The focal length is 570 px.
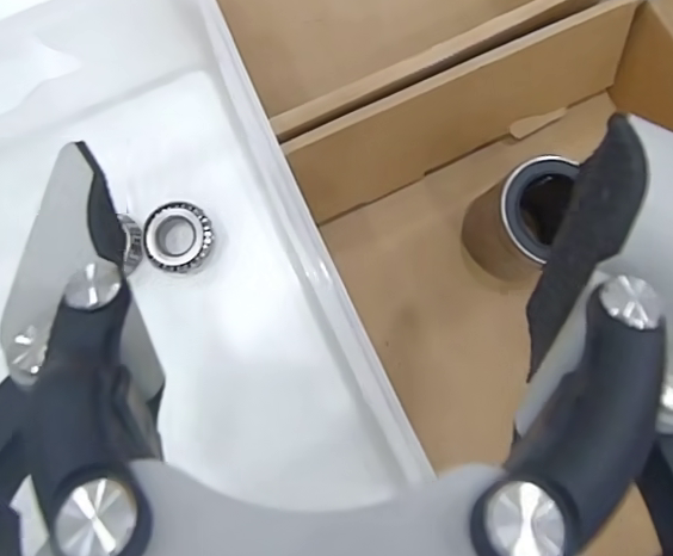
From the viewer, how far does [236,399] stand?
318mm

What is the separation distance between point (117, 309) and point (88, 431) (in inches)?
0.76

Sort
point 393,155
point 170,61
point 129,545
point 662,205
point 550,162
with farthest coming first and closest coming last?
point 170,61, point 393,155, point 550,162, point 662,205, point 129,545

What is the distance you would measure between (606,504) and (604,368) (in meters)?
0.016

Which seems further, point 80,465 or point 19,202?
point 19,202

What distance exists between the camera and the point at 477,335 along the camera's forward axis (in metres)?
0.317

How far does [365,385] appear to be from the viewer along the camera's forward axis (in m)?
0.226

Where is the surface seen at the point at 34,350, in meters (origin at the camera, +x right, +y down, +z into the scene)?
(-0.046, 0.011, 0.089)

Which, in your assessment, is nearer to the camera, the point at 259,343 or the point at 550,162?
the point at 550,162

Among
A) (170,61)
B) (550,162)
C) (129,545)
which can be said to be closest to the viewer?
(129,545)

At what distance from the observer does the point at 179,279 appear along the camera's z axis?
0.321 metres

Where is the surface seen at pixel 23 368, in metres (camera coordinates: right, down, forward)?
(-0.047, 0.013, 0.088)

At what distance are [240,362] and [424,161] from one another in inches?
5.66

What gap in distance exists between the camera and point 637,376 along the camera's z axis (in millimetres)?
78

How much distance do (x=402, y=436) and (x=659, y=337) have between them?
14.9 centimetres

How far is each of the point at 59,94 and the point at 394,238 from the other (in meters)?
0.202

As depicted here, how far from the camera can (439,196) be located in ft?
1.051

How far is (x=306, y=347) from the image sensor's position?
0.318m

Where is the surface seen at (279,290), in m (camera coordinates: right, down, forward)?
(-0.033, 0.006, 0.320)

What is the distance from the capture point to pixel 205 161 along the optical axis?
32.4 centimetres

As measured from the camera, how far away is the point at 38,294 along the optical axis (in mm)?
92

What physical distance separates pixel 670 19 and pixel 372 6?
0.543 feet

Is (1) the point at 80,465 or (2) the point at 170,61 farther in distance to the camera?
(2) the point at 170,61
